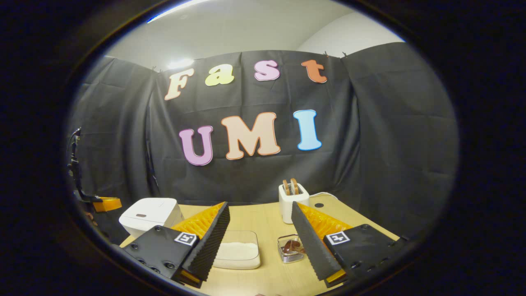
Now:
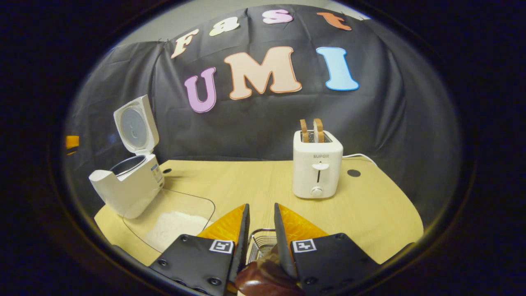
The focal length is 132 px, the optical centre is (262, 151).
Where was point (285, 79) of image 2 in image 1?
[269, 144]
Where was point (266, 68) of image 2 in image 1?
[255, 134]
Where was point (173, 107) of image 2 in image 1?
[169, 156]
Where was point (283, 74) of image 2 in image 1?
[267, 139]
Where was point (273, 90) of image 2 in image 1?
[259, 153]
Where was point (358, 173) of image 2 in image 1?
[322, 205]
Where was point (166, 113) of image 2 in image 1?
[162, 159]
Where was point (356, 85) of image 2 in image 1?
[319, 144]
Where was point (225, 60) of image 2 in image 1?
[222, 121]
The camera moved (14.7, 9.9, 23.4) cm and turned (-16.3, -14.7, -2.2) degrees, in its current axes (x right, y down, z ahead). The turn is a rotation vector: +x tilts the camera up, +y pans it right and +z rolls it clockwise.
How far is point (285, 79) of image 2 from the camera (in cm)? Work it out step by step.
Same point in image 1: (269, 144)
Lens distortion: too large to triangulate
Estimated depth ≈ 52.3 cm
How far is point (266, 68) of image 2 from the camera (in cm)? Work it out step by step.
Same point in image 1: (255, 134)
Lens distortion: too large to triangulate
Estimated depth ≈ 52.2 cm
